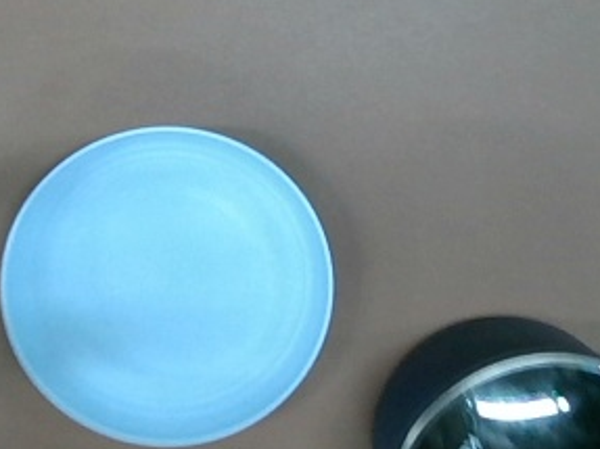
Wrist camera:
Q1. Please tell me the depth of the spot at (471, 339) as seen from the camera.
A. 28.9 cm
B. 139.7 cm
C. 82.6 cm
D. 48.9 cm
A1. D

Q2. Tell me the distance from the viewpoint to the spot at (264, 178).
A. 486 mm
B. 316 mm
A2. A

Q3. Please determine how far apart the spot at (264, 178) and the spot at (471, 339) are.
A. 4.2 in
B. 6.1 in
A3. B

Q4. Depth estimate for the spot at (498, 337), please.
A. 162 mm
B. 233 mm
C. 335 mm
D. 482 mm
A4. D

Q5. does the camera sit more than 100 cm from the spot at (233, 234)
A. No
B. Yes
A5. A

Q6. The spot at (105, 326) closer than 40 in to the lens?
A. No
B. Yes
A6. B

